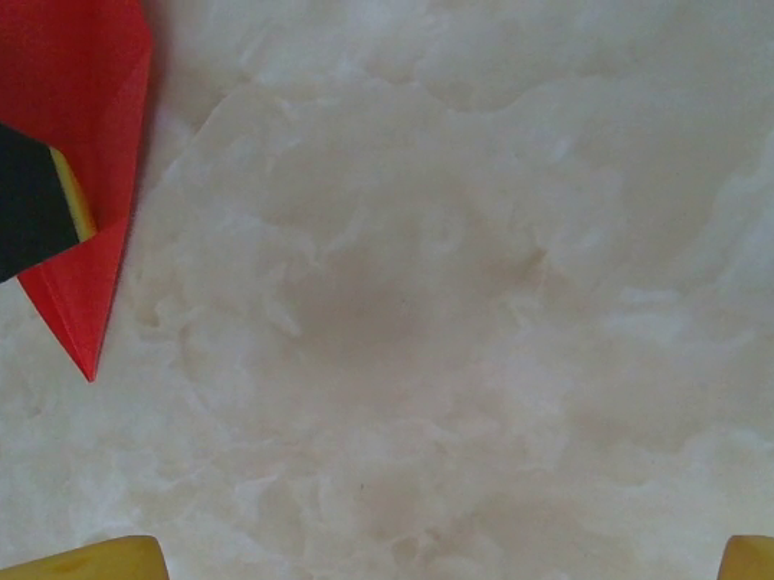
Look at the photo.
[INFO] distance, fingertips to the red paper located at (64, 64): 25.2 centimetres
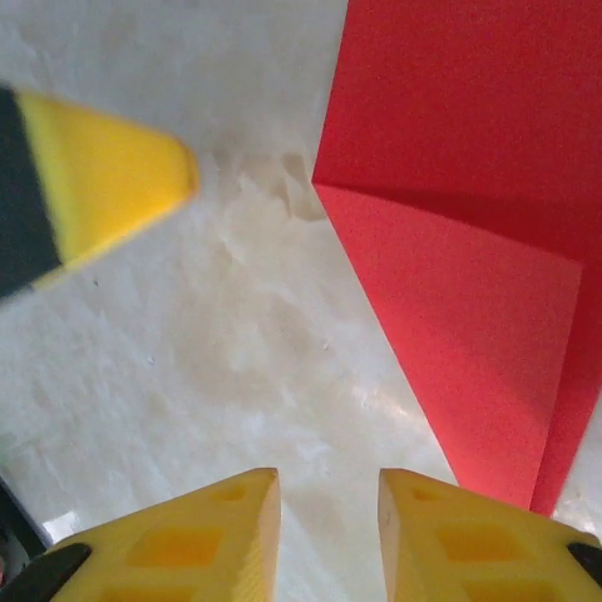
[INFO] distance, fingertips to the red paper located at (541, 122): 9.7 centimetres
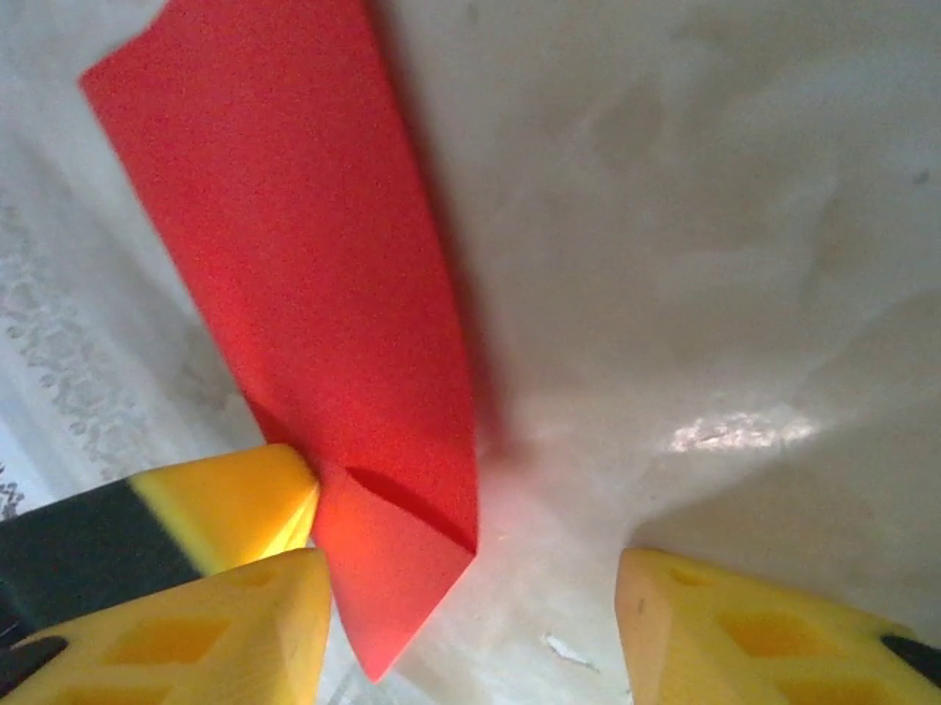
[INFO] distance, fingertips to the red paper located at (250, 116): 8.8 centimetres
